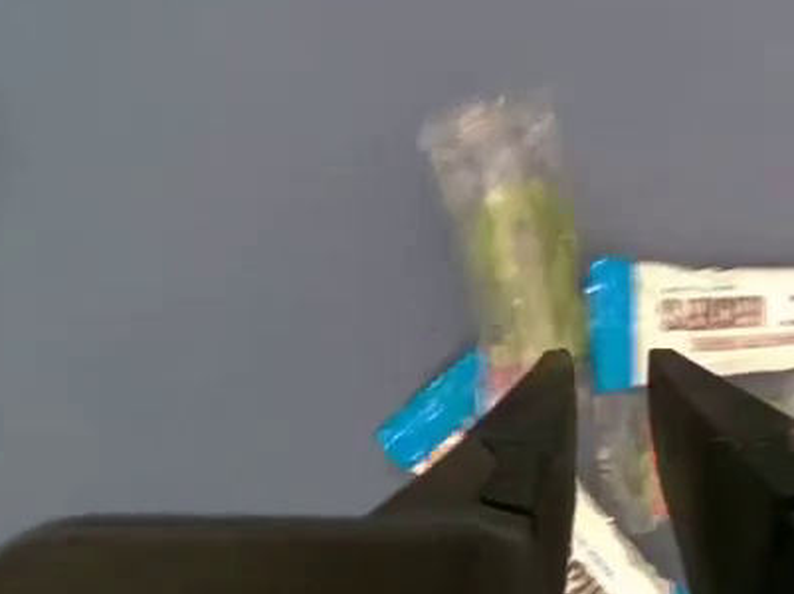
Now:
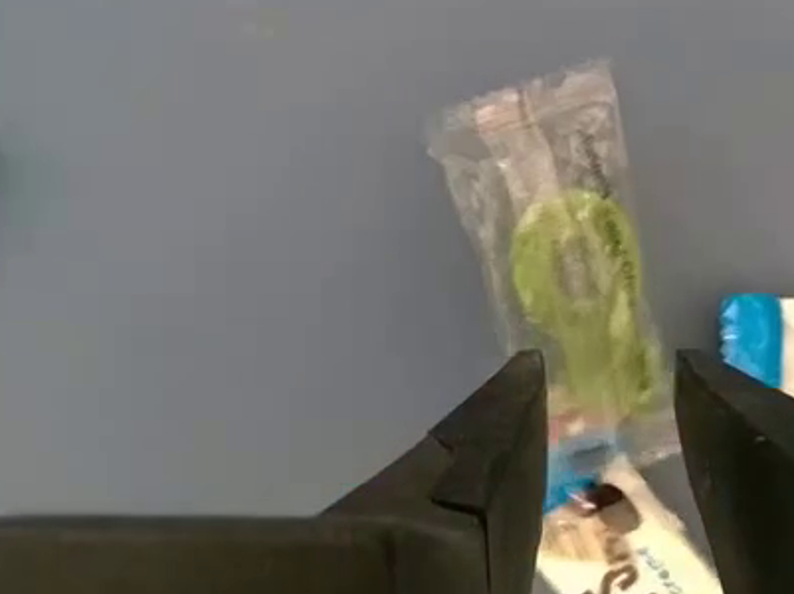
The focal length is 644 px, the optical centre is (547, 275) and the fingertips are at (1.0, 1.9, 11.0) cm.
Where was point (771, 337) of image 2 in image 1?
[628, 290]
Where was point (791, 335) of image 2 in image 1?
[642, 289]
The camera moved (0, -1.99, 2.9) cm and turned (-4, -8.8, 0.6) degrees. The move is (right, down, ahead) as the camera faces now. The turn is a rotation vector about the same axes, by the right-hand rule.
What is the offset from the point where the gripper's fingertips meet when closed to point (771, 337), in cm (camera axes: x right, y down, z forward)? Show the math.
In image 1: (628, 290)
Lens distortion: small
With the camera's turn undone = (628, 290) rotated by (4, 8.8, -0.6) degrees = (731, 243)
Disparity in y = 243 − 337 = -94 px
Pixels from centre = 243 − 275 = -32 px
Depth = (focal length × move down − pixels from centre × move ahead) / disparity = (644 × (-1.99) − (-32) × 2.9) / (-94) = (-1281.56 − (-92.8)) / (-94) = -1188.76 / (-94) = 12.6 cm
Right of the camera = (x − centre x) × depth / focal length = (771 − 547) × 12.6 / 644 = 4.4 cm
Down from the camera = (y − centre y) × depth / focal length = (337 − 275) × 12.6 / 644 = 1.2 cm
Offset = (right, down, depth) − fingertips = (4.4, 1.2, 12.6) − (1.0, 1.9, 11.0) = (3.4, -0.7, 1.6) cm
Is that point where the fingertips would close? no
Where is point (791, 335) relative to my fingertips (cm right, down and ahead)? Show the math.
In image 1: (642, 289)
Lens distortion: small
With the camera's turn undone = (642, 289) rotated by (4, 8.8, -0.6) degrees = (746, 242)
Disparity in y = 242 − 335 = -93 px
Pixels from centre = 242 − 275 = -33 px
Depth = (focal length × move down − pixels from centre × move ahead) / disparity = (644 × (-1.99) − (-33) × 2.9) / (-93) = (-1281.56 − (-95.7)) / (-93) = -1185.86 / (-93) = 12.8 cm
Right of the camera = (x − centre x) × depth / focal length = (791 − 547) × 12.8 / 644 = 4.8 cm
Down from the camera = (y − centre y) × depth / focal length = (335 − 275) × 12.8 / 644 = 1.2 cm
Offset = (right, down, depth) − fingertips = (4.8, 1.2, 12.8) − (1.0, 1.9, 11.0) = (3.8, -0.7, 1.8) cm
Is that point where the fingertips would close? no
